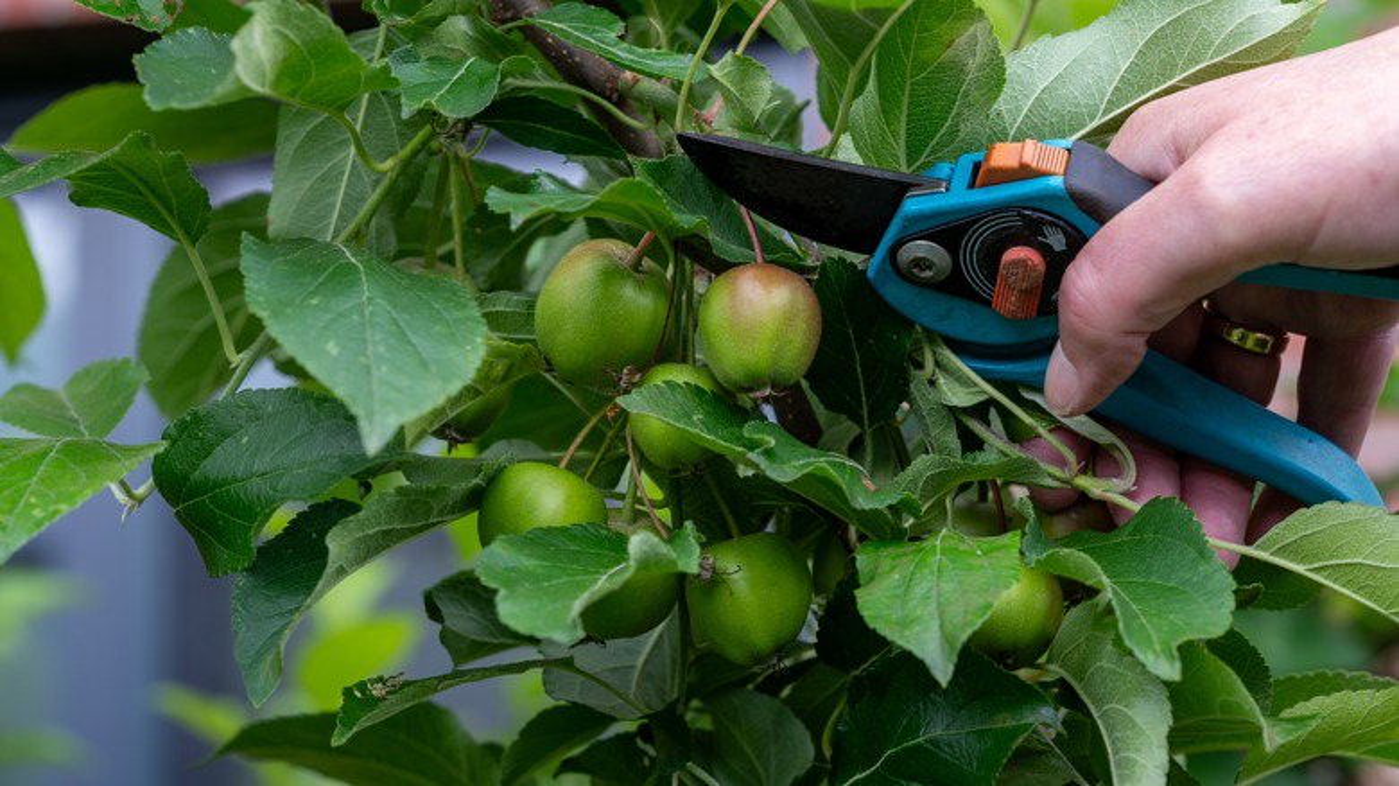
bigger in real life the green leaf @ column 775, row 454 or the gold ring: The green leaf
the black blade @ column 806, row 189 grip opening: 0.7 inches
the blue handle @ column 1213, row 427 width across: 0.6 inches
